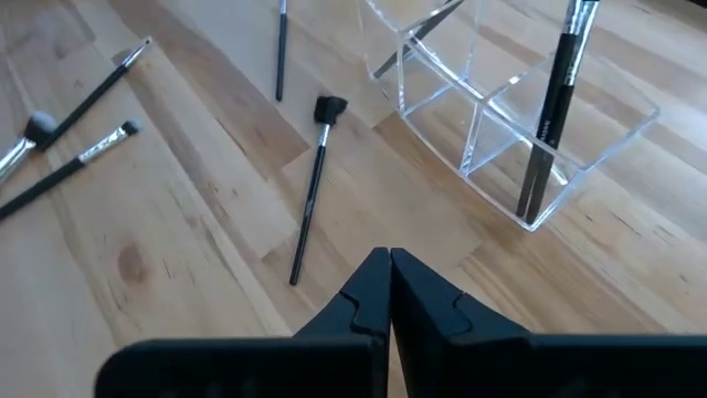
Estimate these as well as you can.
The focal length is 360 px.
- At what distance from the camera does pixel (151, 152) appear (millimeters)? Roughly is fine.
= 293
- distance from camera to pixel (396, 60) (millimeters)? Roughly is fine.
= 306
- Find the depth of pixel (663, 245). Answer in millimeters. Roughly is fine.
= 215
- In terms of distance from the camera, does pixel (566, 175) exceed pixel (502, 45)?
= No
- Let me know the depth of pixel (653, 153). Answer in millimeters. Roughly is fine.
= 242
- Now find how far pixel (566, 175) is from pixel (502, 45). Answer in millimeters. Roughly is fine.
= 129
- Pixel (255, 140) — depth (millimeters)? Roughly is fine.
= 286
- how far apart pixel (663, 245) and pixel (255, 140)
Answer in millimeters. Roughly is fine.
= 288
